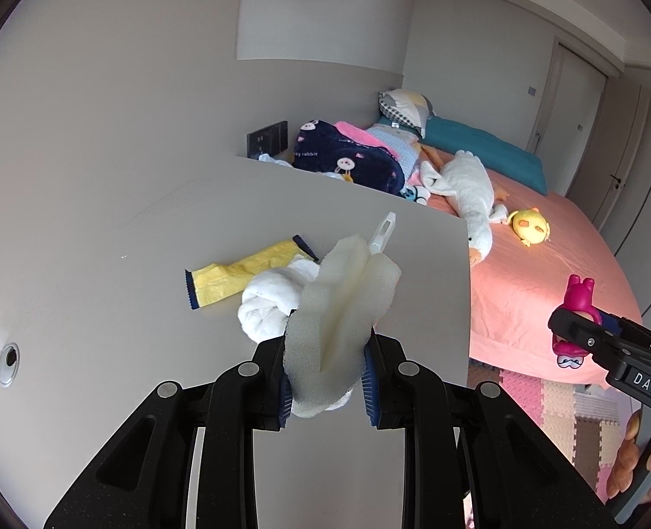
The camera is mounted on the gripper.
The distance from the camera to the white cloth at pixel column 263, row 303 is 209 mm.
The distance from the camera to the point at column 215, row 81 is 379 mm.
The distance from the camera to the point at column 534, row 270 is 806 mm.
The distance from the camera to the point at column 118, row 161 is 277 mm.
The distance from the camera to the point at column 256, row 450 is 158 mm.
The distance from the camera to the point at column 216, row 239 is 324 mm.
